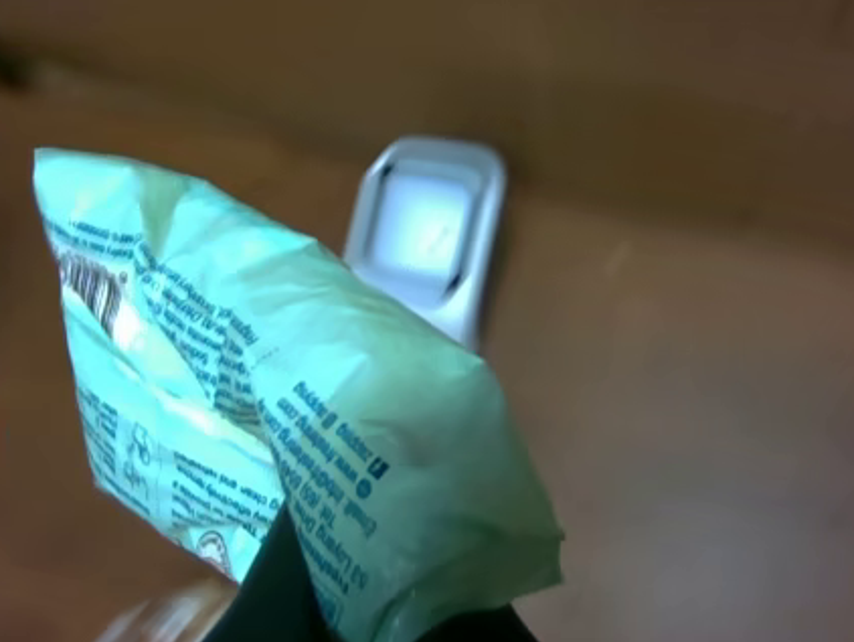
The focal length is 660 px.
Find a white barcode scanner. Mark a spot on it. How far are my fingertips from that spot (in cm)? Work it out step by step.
Where the fingertips would meet: pixel (391, 519), depth ≈ 9.5 cm
White barcode scanner: pixel (432, 191), depth ≈ 42.0 cm
Forward = object depth − fingertip depth = 42.0 − 9.5 = 32.5 cm
Right of the fingertips ≈ 2.5 cm
Down from the fingertips ≈ -9.0 cm
Straight-line distance = √(forward² + right² + down²) = √(32.5² + 2.5² + (-9.0)²) = 33.8 cm
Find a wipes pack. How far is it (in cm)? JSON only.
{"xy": [280, 393], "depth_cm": 8.1}
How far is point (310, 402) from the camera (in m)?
0.078
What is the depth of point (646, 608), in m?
0.363
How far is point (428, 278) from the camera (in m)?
0.411
